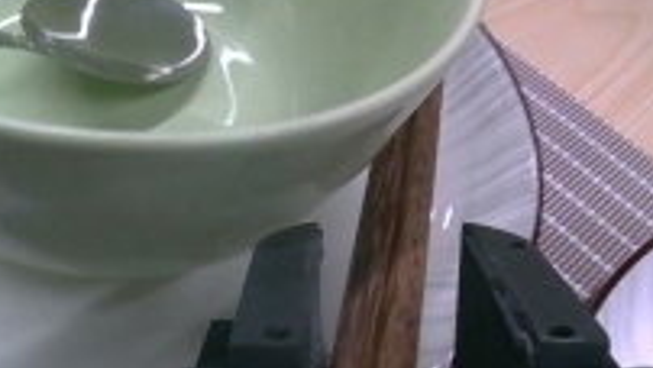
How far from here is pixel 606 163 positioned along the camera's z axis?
0.211m

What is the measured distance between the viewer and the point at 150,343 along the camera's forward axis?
0.142 m

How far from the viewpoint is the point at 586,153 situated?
0.695ft

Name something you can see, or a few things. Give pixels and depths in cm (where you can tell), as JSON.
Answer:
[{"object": "chopsticks", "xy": [383, 337], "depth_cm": 9.0}, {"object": "green bowl", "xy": [124, 95]}]

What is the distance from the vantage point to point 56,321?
0.141 m

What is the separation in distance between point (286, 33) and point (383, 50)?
0.116ft

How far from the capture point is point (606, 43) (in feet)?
0.835

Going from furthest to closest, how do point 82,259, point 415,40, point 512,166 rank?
point 512,166 > point 415,40 > point 82,259

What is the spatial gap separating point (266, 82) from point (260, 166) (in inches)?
3.46

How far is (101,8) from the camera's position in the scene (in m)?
0.161

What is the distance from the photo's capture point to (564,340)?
0.072 m

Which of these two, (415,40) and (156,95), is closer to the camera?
(415,40)

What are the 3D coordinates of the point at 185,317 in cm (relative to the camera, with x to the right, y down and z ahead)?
(-3.0, 2.9, 14.8)

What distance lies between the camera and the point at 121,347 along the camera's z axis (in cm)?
14.0

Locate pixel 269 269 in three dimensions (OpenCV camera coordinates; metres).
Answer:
(-0.007, 0.011, 0.090)

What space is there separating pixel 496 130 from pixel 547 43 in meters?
0.095

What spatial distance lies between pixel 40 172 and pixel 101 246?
0.075ft

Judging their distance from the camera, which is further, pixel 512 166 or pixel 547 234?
pixel 547 234
